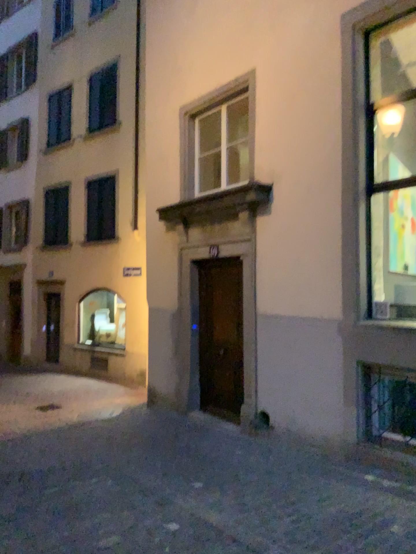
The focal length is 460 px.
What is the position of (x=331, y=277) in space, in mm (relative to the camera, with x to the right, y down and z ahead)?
(1304, 64, 4824)

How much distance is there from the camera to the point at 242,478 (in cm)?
400

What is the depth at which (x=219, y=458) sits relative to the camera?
4.50 meters

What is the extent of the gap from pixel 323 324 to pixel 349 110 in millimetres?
2219

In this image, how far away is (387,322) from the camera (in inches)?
176

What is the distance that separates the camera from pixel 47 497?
3.70 metres

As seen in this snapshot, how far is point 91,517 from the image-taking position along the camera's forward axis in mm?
3330

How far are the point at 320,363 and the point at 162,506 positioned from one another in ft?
7.31

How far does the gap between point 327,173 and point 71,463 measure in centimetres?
394

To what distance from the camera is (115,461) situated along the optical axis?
455 cm

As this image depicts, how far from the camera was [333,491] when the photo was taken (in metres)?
3.67

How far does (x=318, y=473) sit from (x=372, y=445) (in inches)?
30.9

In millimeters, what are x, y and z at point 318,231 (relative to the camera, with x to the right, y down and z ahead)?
(1192, -422, 4922)

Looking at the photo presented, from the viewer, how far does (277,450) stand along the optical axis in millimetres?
4691

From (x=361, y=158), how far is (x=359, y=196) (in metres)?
0.40

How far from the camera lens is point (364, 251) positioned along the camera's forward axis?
15.3ft

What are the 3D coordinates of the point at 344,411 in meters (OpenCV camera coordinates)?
(1.41, 1.44, 4.72)
